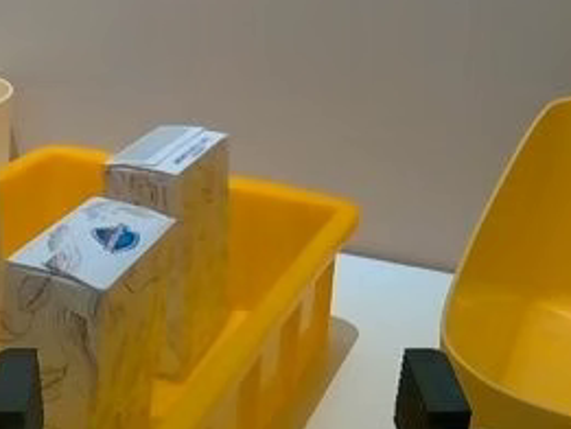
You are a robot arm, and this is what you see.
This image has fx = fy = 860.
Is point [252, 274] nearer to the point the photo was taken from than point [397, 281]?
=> Yes
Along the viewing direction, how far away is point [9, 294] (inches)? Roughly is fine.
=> Maybe 10 inches.
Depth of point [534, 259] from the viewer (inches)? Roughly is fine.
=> Somewhere near 18 inches.
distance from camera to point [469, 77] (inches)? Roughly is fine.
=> Looks like 19 inches.
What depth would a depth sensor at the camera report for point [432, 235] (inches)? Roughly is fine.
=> Approximately 20 inches.
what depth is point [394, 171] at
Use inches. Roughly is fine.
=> It's about 20 inches away.
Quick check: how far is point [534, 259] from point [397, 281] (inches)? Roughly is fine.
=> ~3 inches
